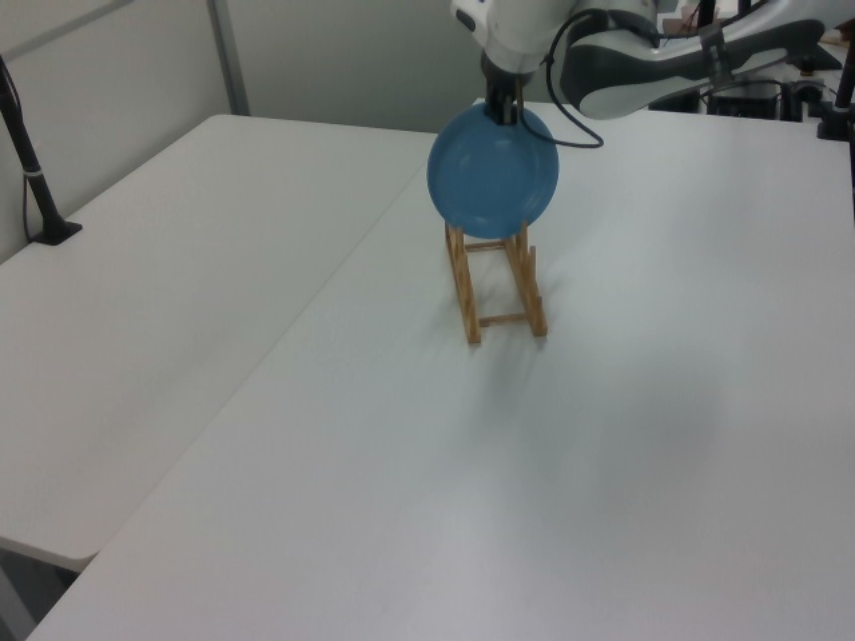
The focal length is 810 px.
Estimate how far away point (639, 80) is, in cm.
84.9
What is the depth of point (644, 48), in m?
0.854
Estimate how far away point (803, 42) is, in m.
0.800
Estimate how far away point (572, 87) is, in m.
0.880
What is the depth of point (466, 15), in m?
0.973
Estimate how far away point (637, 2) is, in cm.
86.5
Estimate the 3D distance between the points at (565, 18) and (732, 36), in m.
0.180
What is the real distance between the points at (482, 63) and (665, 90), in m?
0.269
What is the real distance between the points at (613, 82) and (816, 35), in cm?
19.6
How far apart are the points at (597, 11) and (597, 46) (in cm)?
4.1
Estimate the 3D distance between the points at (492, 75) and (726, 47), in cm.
31.1
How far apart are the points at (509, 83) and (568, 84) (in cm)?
16.2
